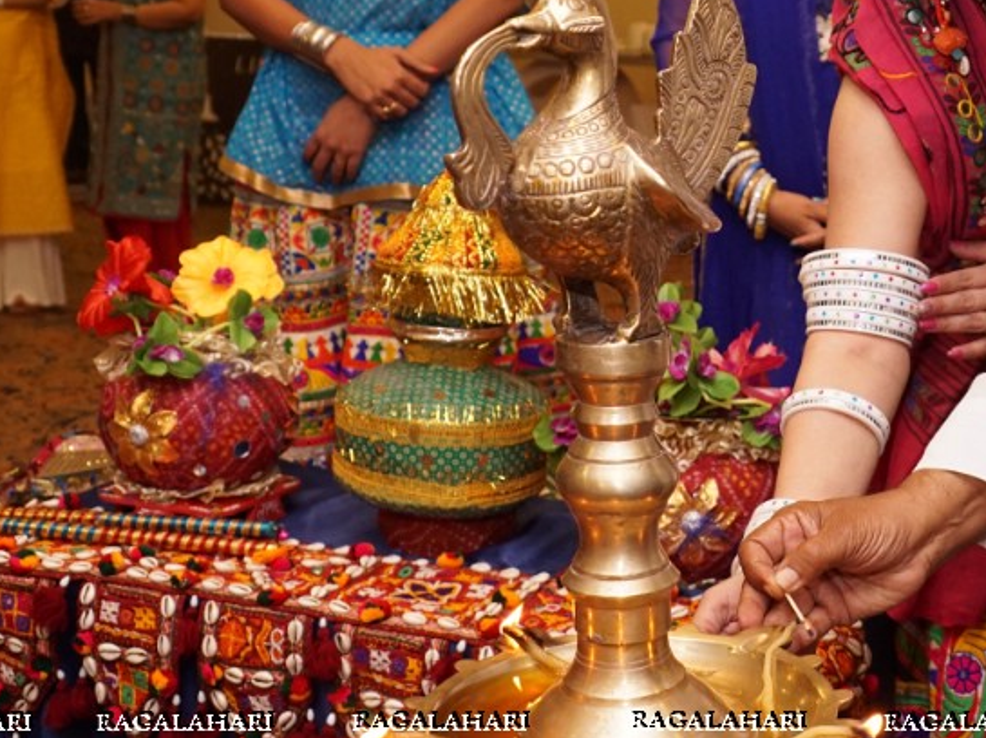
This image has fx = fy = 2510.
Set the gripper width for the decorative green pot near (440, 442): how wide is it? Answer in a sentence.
The decorative green pot near (440, 442) is approximately 0.6 feet in width.

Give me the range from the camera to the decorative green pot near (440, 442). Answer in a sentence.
The distance between the camera and the decorative green pot near (440, 442) comes out to 7.1 feet.

